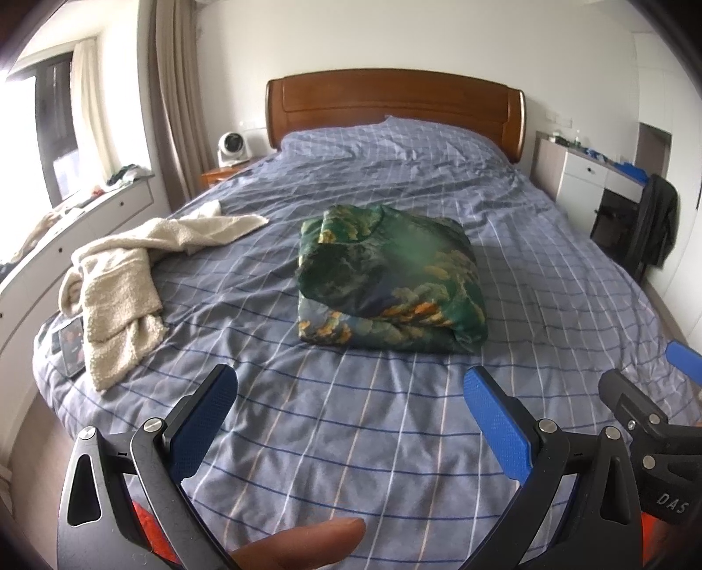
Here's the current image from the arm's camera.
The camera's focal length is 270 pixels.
Out of the cream fleece garment at (x=123, y=281) and the blue checked cover at (x=351, y=439), which is closer in?
The blue checked cover
Out of the wooden headboard at (x=395, y=105) and the spot at pixel (x=276, y=129), which is closer in?
The wooden headboard at (x=395, y=105)
Out of the spot at pixel (x=202, y=162) and the spot at pixel (x=381, y=74), which is closer in?
The spot at pixel (x=381, y=74)
Out of the spot at pixel (x=476, y=95) and the spot at pixel (x=385, y=487), which is closer in?
The spot at pixel (x=385, y=487)
Out of the spot at pixel (x=503, y=228) and the spot at pixel (x=403, y=87), which is closer in?
The spot at pixel (x=503, y=228)
What is the direct line distance between the cream fleece garment at (x=123, y=281) and the blue checked cover at (x=351, y=439)?
0.51 meters
